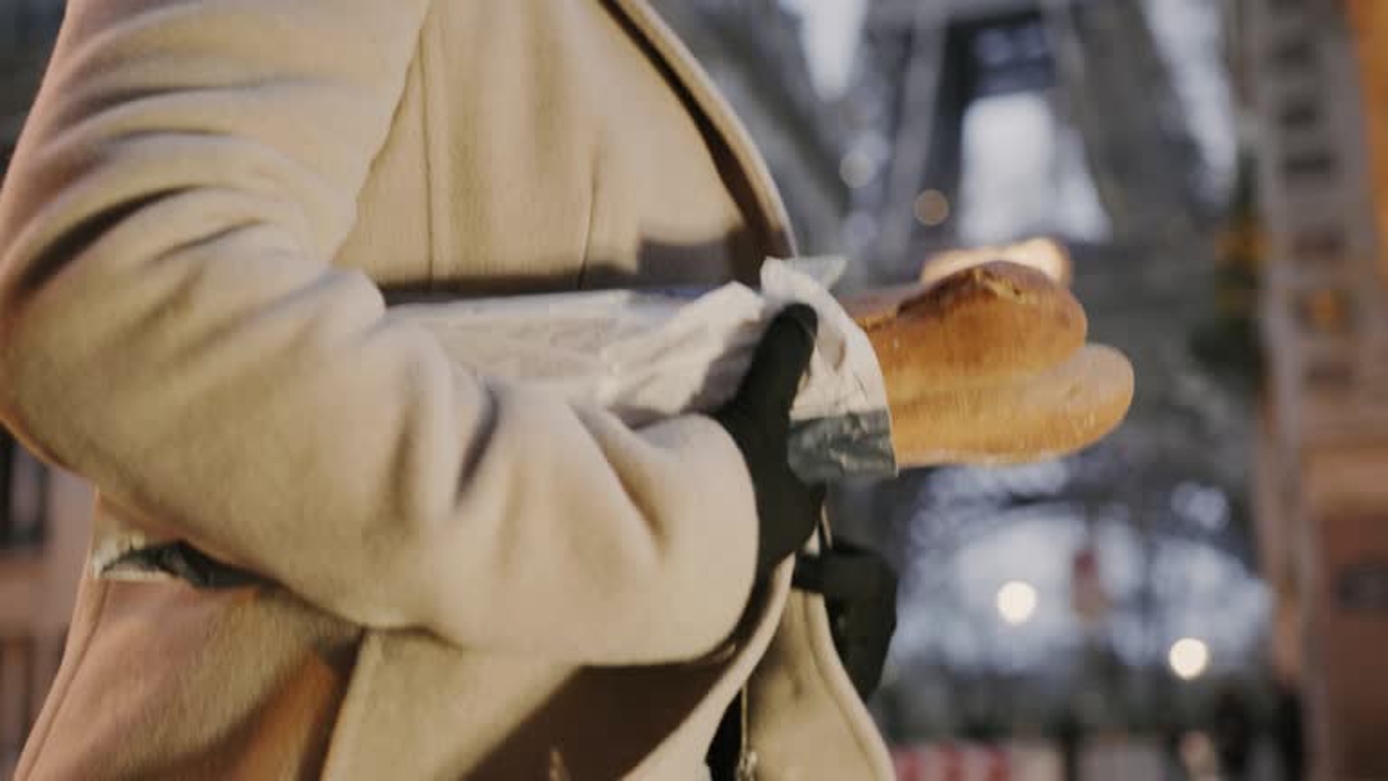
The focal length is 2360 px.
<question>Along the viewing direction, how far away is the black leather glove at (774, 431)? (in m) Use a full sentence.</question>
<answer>In camera coordinates, the black leather glove at (774, 431) has a depth of 1.26 m.</answer>
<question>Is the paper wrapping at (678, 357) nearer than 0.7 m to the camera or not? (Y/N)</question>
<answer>N</answer>
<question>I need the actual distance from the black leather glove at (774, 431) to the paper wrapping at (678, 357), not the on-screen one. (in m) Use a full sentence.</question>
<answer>A string stretched from the black leather glove at (774, 431) to the paper wrapping at (678, 357) would measure 0.07 m.</answer>
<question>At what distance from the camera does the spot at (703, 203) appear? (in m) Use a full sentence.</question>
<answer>The spot at (703, 203) sits 1.48 m from the camera.</answer>
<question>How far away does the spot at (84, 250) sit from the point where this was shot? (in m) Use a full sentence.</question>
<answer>The distance from the camera to the spot at (84, 250) is 1.16 m.</answer>
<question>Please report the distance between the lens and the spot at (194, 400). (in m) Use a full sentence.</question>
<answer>The spot at (194, 400) lies at roughly 1.15 m from the camera.</answer>
